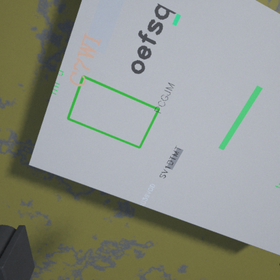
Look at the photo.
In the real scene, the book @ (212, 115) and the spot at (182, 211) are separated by 8.3 centimeters, point to point.
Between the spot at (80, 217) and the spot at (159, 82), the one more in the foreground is the spot at (159, 82).
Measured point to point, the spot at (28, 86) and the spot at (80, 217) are 13.0 centimeters apart.
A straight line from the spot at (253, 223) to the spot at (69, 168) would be 15.7 centimeters long.
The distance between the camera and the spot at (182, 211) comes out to 20.8 centimeters.
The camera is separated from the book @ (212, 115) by 17.7 centimeters.
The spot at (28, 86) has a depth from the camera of 19.8 centimeters.
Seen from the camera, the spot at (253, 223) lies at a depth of 21.4 centimeters.
